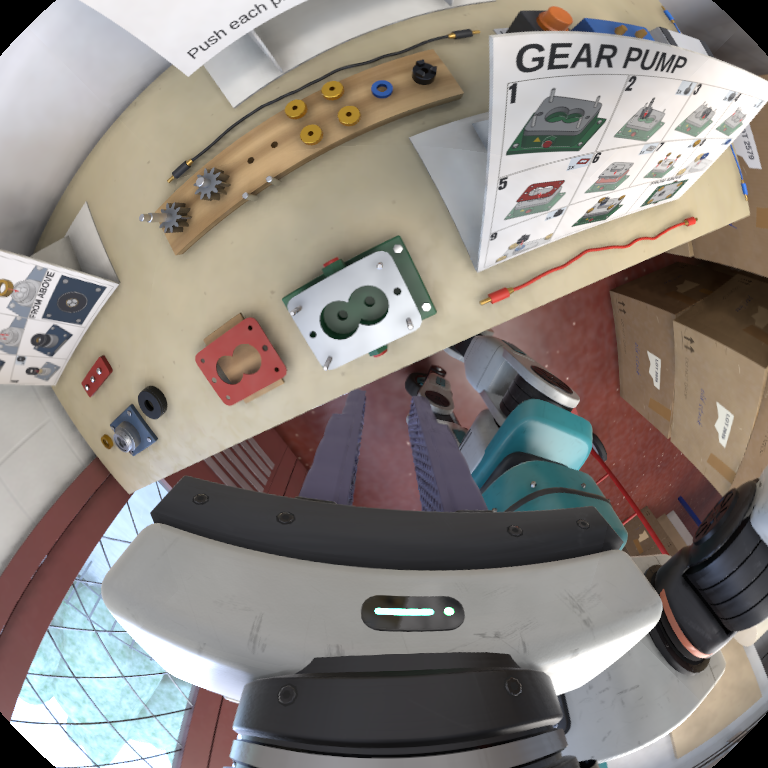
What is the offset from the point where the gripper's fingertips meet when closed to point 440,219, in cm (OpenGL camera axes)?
(6.7, 21.8, -12.2)

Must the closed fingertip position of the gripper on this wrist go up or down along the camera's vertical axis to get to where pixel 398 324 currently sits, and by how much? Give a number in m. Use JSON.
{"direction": "up", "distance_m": 0.083}

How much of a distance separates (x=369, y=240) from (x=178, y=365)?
1.170 ft

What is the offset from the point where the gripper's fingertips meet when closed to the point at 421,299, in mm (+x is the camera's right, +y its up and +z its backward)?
(44, 122, -158)

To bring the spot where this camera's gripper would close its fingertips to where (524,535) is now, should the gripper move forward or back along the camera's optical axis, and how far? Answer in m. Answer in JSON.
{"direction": "back", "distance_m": 0.141}

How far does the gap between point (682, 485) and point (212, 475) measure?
12.197 ft

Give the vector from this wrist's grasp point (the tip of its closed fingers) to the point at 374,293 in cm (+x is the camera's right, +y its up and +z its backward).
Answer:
(-1.3, 12.1, -13.1)

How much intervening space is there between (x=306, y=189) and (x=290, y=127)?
0.286ft

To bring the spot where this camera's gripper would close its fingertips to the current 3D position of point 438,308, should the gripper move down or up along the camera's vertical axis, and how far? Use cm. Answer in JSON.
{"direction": "up", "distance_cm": 11.5}

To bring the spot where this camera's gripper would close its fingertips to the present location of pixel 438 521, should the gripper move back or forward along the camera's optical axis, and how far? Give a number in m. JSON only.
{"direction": "back", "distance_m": 0.136}

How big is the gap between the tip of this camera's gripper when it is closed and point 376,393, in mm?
1199

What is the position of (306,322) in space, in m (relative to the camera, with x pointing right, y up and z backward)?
(-0.087, 0.069, -0.329)

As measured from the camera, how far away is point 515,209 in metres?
0.22

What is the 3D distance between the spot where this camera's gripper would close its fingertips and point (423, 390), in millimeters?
735

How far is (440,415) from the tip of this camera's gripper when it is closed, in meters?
0.69

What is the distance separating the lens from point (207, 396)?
44.2 cm

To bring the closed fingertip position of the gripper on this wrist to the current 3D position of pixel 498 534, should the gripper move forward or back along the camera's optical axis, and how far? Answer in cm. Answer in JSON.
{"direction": "back", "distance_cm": 14.0}

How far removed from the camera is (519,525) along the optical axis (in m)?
0.07

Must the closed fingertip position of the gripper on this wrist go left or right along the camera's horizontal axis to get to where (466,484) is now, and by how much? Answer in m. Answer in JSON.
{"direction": "right", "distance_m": 0.029}

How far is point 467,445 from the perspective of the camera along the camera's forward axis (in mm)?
560
